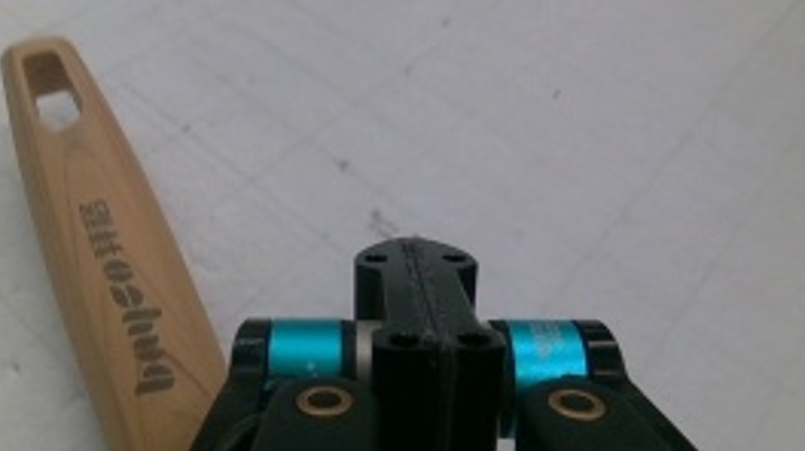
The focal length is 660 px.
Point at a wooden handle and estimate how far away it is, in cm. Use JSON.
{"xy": [141, 333], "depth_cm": 11.2}
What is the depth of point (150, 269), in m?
0.12
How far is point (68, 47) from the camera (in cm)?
14.4
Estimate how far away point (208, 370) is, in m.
0.11
